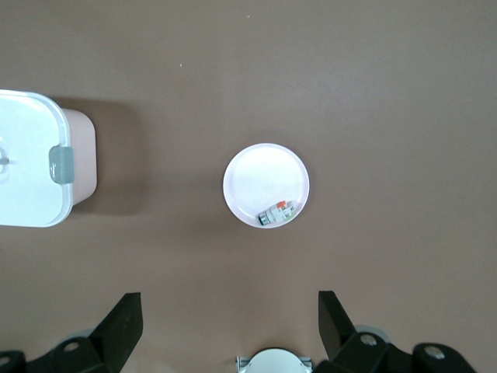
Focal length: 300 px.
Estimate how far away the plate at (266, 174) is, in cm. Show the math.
Real size ≈ 18.5 cm
Edge pixels: (223, 185), (308, 185)
Size in pixels = 308 - 223 = 85 px
Depth = focal length * real size / size in pixels = 300 * 18.5 / 85 = 65.3 cm
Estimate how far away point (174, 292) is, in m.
0.727
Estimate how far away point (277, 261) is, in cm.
69.6
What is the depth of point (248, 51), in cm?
61.3
